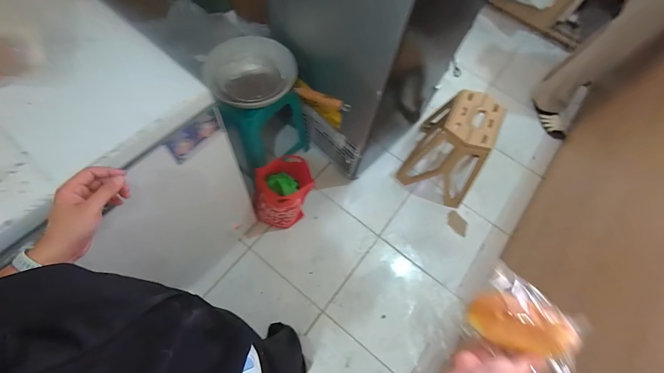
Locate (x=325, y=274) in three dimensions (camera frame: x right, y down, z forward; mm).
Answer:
(-28, 369, 1263)

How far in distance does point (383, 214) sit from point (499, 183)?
59.4cm

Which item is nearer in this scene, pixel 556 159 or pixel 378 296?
pixel 378 296

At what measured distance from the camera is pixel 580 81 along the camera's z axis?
4.786 ft

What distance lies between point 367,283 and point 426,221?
406 mm

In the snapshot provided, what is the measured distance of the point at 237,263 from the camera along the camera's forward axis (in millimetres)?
1217

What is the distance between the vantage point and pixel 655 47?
53.56 inches

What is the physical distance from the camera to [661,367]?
0.500 m

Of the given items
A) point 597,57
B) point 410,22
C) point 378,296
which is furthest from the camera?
point 597,57

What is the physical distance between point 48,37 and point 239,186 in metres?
0.555

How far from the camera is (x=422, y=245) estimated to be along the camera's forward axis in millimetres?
1347

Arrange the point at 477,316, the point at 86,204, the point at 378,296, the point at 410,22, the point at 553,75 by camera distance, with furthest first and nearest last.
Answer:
the point at 553,75, the point at 378,296, the point at 410,22, the point at 477,316, the point at 86,204

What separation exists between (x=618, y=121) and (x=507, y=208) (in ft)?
1.920

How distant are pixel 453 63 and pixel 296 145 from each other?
1035 millimetres

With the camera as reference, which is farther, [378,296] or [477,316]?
[378,296]

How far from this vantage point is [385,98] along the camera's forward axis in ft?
4.313

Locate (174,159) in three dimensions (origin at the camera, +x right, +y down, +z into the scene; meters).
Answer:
(-0.339, -0.058, 0.650)

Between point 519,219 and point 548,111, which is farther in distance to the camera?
point 548,111

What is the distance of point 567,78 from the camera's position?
4.816 ft

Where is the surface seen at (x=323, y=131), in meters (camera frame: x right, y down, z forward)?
(-0.035, -0.240, 1.310)

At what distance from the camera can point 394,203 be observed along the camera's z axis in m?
1.413

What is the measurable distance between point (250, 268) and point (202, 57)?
81.8 cm

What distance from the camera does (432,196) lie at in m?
1.424
